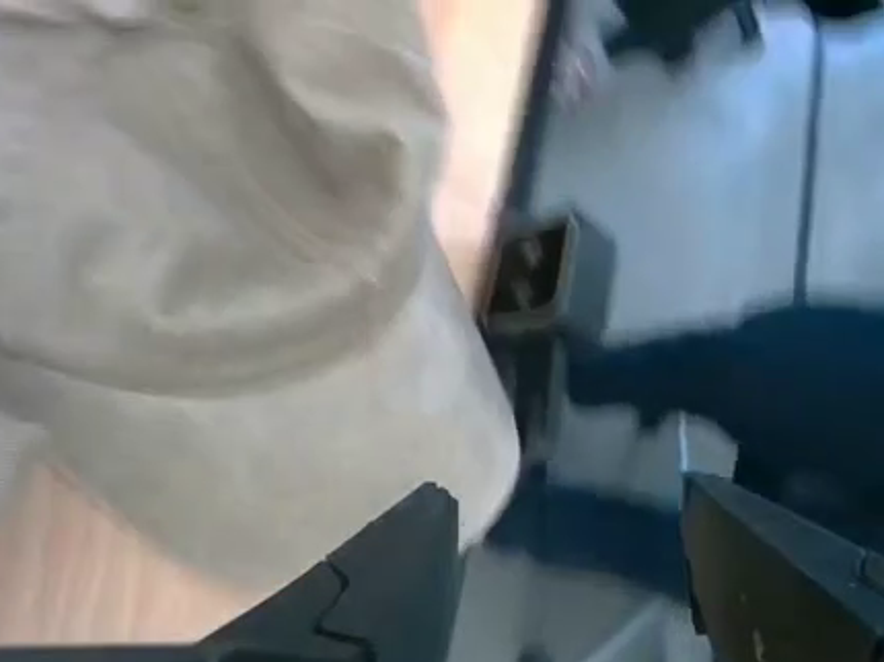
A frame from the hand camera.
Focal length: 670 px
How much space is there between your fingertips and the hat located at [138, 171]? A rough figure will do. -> Roughly 0.13 m.
